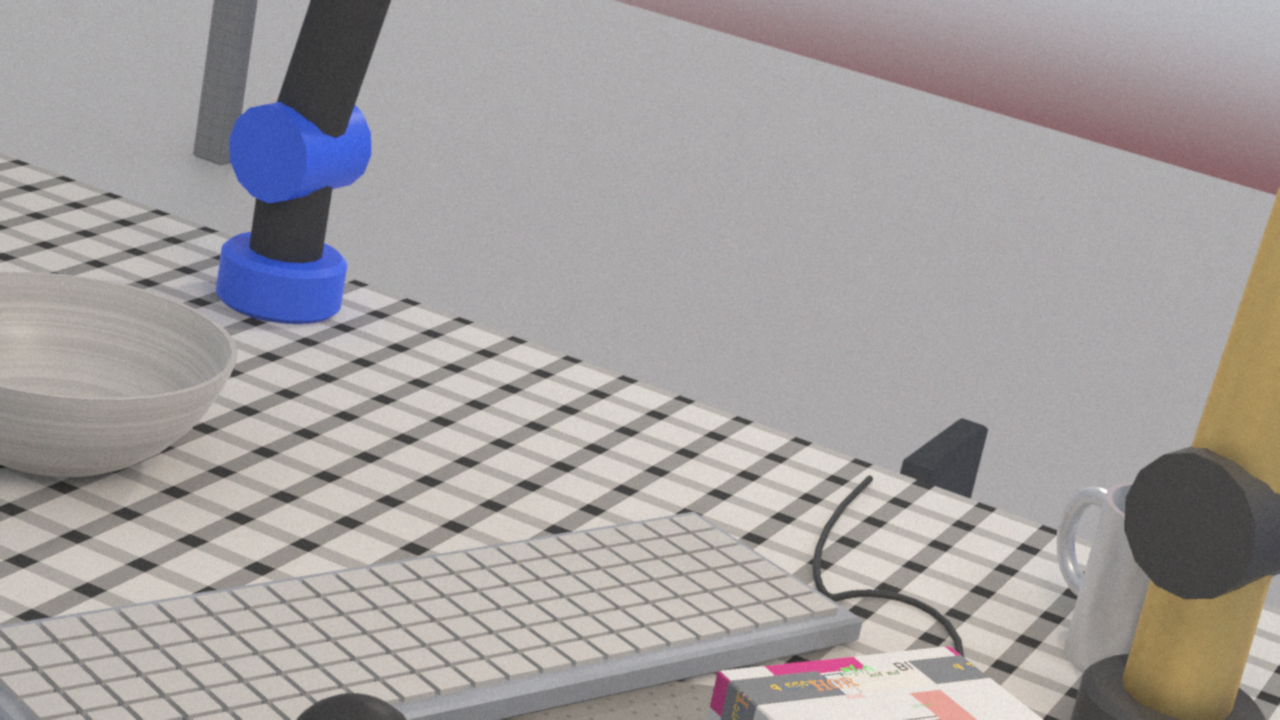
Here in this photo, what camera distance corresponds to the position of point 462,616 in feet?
3.846

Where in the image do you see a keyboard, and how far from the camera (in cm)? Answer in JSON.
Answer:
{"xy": [432, 632], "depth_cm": 114.8}

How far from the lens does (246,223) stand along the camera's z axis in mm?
3985

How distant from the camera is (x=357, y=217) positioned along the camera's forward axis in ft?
13.521

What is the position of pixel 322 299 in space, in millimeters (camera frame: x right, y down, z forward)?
(-193, -37, 1542)

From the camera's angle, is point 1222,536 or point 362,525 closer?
point 1222,536

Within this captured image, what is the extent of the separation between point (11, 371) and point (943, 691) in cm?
55.7

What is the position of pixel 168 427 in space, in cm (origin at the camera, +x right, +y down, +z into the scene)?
(-23.2, 3.3, 125.3)

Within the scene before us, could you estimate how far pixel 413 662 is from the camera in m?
1.117

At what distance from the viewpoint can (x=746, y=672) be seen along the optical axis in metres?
1.039

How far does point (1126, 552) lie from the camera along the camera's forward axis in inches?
49.46

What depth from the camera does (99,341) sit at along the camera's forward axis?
53.68 inches

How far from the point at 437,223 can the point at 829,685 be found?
317.6cm

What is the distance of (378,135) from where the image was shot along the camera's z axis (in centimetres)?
459.8

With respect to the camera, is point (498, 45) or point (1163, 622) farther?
point (498, 45)

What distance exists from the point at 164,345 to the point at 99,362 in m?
0.037

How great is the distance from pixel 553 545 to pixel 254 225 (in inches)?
15.01

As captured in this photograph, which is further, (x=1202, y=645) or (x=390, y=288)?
(x=390, y=288)
